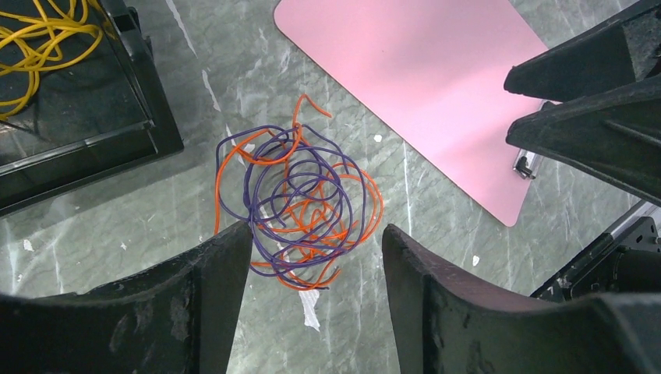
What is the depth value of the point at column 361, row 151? 28.8 centimetres
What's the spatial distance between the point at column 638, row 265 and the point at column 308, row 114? 42.1 centimetres
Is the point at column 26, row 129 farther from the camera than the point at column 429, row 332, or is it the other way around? The point at column 26, row 129
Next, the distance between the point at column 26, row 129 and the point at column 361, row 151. 22.6 centimetres
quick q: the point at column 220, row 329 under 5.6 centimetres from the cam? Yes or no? No
